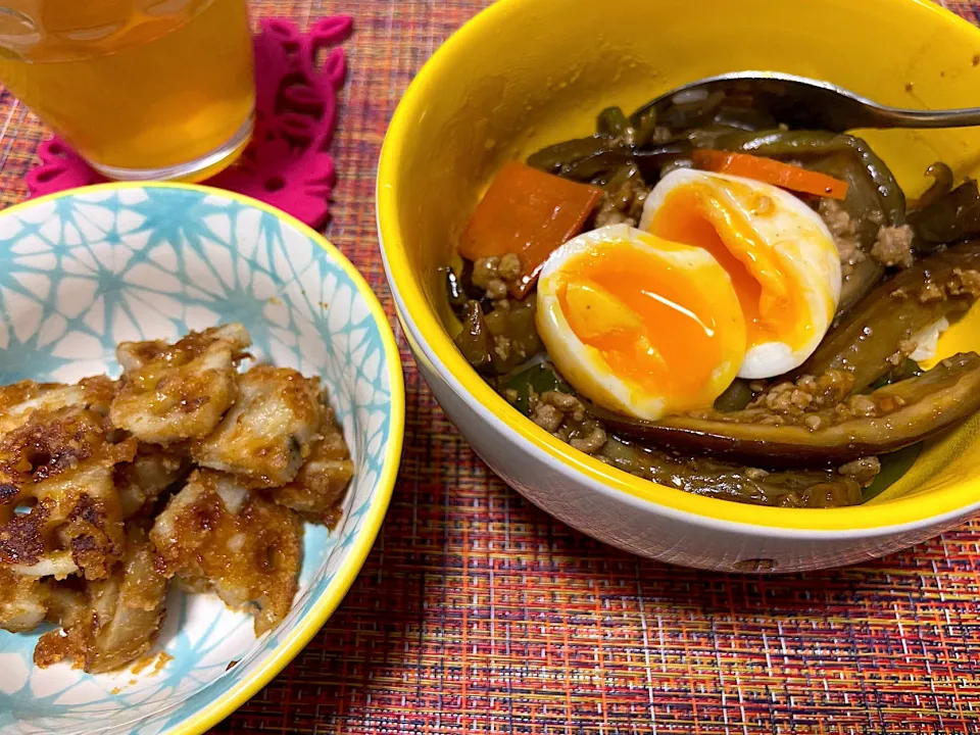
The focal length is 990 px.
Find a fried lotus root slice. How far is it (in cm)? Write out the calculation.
Pixel: (232, 545)
Endpoints: (170, 498), (295, 594)
Size in the image = sqrt((295 - 170)**2 + (594 - 498)**2) = 158 px
Physical size ~ 3.5 cm
Distance = focal length * physical size / size in the image = 990 * 3.5 / 158 = 21.9 cm
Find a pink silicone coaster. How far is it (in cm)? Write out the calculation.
Pixel: (277, 135)
Endpoints: (32, 193), (341, 86)
Size in the image = sqrt((341 - 32)**2 + (193 - 86)**2) = 327 px
Physical size ~ 10.1 cm
Distance = focal length * physical size / size in the image = 990 * 10.1 / 327 = 30.6 cm
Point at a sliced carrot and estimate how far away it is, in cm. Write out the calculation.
Pixel: (771, 173)
Endpoints: (693, 156), (846, 191)
Size in the image = sqrt((846 - 693)**2 + (191 - 156)**2) = 157 px
Physical size ~ 4.0 cm
Distance = focal length * physical size / size in the image = 990 * 4.0 / 157 = 25.2 cm
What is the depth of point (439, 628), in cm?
23.2
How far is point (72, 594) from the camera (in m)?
0.217
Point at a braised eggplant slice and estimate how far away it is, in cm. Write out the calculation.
Pixel: (733, 479)
Endpoints: (598, 456), (860, 497)
Size in the image = sqrt((860 - 598)**2 + (497 - 456)**2) = 265 px
Physical size ~ 5.8 cm
Distance = focal length * physical size / size in the image = 990 * 5.8 / 265 = 21.7 cm
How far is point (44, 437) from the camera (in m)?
0.217
